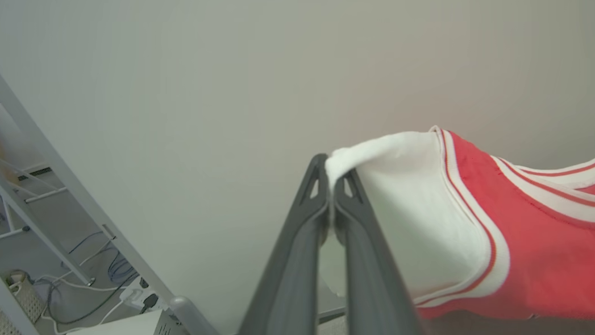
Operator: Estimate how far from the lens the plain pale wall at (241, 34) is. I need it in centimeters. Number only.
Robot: 32.4
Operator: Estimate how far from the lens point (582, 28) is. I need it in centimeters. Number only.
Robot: 31.4
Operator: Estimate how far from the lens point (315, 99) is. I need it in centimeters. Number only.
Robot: 36.8
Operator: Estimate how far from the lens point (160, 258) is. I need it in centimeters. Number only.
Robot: 51.9
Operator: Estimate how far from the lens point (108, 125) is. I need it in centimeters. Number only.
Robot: 38.5
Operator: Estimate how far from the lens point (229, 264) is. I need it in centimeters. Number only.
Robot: 53.1
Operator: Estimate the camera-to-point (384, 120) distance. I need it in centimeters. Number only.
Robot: 38.4
